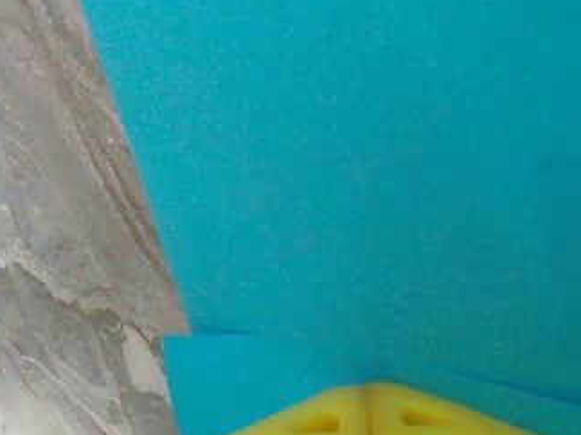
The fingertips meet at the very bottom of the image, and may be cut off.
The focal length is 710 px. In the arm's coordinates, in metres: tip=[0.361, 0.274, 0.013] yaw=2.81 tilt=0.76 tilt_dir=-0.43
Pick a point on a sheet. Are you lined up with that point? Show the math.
Sheet: pixel (455, 45)
Spot straight below the gripper: (381, 415)
Error right in the image ≈ 0.011 m
Error up in the image ≈ 0.053 m
Image right, in the arm's axes = (cos(yaw), sin(yaw)) = (cos(2.81), sin(2.81)) = (-0.946, 0.326)
Image up, in the arm's axes = (-sin(yaw), cos(yaw)) = (-0.326, -0.946)
Move = error right * image right + error up * image up = 0.011 * (-0.946, 0.326) + 0.053 * (-0.326, -0.946) = (-0.028, -0.047) m
Target = tip + move = (0.361, 0.274) + (-0.028, -0.047) = (0.333, 0.227) m
Distance to move = sqrt((-0.028)^2 + (-0.047)^2) = 0.055 m
Lined up (within 0.02 m)? 0.055 >= 0.02, so no
